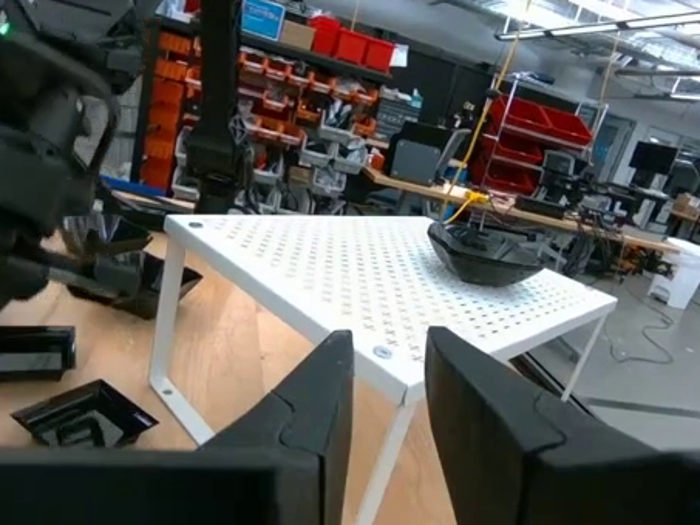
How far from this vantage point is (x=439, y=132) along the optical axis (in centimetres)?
251.7

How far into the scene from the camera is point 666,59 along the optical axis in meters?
4.59

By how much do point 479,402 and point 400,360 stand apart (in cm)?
16.3

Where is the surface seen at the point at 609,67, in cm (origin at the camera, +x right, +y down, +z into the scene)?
(241.7, -182.2, 465.7)

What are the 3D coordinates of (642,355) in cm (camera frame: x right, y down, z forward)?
(190.8, 61.1, 328.4)

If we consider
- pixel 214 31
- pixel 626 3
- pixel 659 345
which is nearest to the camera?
pixel 214 31

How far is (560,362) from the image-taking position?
288.3 centimetres

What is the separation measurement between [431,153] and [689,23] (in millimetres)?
3432

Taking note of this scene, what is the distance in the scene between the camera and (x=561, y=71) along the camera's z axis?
4.70 meters

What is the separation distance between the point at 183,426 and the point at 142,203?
0.48m

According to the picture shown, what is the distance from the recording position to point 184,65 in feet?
7.97

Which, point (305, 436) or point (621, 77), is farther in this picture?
point (621, 77)

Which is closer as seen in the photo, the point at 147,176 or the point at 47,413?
the point at 47,413

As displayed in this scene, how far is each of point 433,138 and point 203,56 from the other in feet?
6.72

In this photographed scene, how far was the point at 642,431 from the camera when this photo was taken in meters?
2.35

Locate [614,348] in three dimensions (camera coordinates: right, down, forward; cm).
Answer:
(172.3, 55.9, 327.8)

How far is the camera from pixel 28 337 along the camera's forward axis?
376 millimetres

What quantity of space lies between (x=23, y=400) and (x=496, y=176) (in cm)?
343.9

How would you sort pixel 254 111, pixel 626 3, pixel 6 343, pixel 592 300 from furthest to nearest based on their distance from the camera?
pixel 626 3
pixel 254 111
pixel 592 300
pixel 6 343

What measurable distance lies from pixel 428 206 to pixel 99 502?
2712 millimetres

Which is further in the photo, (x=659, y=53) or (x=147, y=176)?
(x=659, y=53)

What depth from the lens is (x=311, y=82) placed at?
231.2 centimetres

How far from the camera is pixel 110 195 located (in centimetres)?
68.5
